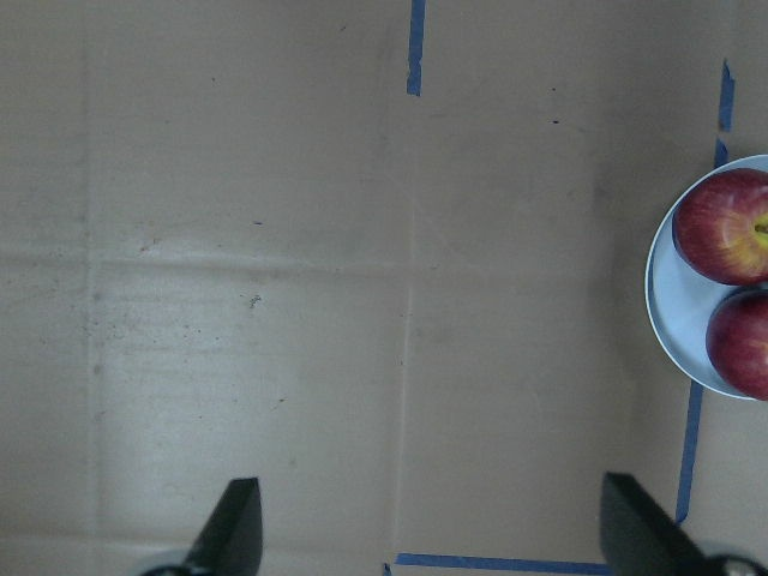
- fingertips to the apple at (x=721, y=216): 29.8 centimeters
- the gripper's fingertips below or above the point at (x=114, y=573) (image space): above
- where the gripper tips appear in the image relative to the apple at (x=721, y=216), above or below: below
